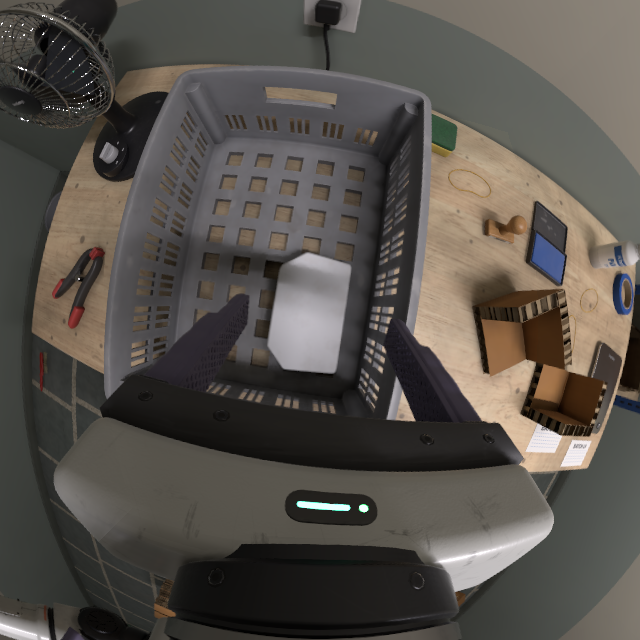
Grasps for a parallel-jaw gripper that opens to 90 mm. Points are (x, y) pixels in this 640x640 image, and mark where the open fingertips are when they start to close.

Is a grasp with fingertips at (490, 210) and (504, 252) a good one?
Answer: No

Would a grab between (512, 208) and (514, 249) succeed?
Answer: Yes

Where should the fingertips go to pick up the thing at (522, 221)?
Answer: [[508, 214], [515, 240]]

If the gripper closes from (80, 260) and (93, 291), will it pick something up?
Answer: Yes

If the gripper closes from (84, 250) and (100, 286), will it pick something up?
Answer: Yes

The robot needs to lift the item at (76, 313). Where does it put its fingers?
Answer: [[65, 274], [90, 295]]

